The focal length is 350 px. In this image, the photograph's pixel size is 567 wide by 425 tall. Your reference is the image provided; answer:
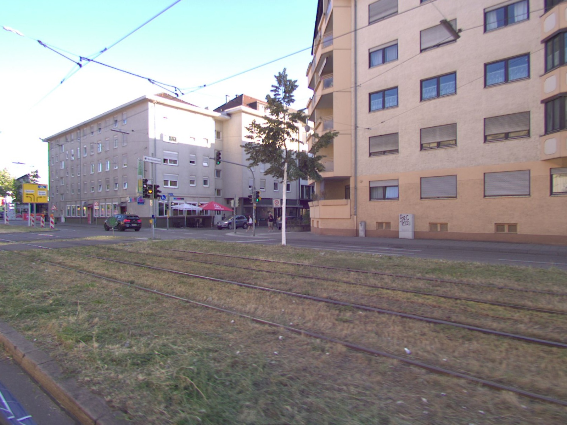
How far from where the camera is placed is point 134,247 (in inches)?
560

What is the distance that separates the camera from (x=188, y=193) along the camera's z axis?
4504cm

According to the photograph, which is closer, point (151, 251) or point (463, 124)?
point (151, 251)

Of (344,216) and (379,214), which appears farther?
(344,216)

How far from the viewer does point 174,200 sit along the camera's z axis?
4359 centimetres

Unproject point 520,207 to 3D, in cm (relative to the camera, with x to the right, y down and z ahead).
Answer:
(1150, -23, 1742)

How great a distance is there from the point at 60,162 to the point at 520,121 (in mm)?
65495

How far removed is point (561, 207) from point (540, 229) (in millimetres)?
1275

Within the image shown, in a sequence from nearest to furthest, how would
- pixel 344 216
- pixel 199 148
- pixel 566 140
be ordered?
1. pixel 566 140
2. pixel 344 216
3. pixel 199 148

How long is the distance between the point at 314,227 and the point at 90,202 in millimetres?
39075

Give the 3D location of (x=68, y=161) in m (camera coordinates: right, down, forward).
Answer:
(-35.26, -8.10, 57.06)

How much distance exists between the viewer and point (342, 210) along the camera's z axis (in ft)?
78.6

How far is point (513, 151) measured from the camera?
17.6 meters

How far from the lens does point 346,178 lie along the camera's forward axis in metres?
26.1

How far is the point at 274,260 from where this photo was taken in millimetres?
10310

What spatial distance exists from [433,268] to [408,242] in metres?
9.99

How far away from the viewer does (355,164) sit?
23.2 m

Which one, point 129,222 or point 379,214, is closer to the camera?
point 379,214

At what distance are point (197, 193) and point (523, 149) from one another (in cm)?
3675

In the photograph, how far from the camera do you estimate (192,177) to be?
45.7m

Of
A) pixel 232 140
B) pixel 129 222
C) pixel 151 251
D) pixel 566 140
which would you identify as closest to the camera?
pixel 151 251

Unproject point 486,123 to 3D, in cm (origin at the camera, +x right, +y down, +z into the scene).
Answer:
(1041, -447, 1839)

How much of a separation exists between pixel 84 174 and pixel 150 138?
746 inches
